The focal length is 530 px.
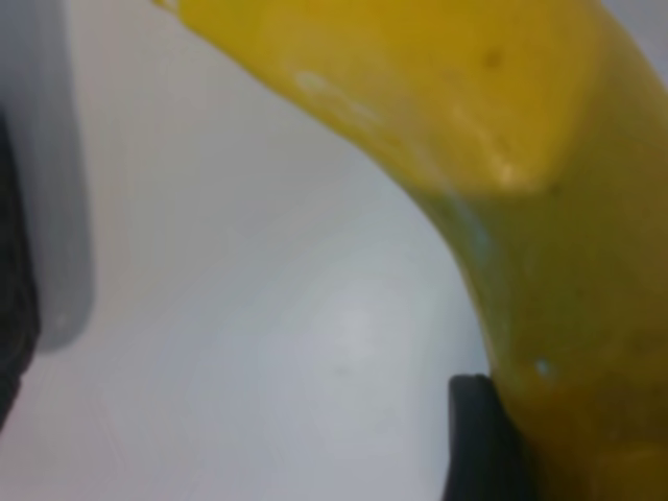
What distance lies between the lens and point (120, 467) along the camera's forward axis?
183 millimetres

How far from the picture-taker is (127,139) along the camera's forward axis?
0.529ft

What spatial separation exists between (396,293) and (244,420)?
2.57 inches

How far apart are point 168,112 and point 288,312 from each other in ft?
0.23

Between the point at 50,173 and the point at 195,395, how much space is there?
0.08 meters

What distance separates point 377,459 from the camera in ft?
0.56

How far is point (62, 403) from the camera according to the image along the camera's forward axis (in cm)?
18.1

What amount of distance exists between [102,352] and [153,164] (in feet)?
0.21

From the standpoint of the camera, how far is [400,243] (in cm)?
15.9

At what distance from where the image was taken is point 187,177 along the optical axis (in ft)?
0.53

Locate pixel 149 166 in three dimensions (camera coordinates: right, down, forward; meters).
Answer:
(-0.057, -0.022, 0.162)

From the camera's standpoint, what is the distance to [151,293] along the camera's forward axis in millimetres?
170

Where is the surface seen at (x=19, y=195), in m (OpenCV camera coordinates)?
(-0.099, -0.013, 0.168)

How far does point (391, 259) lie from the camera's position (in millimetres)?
160
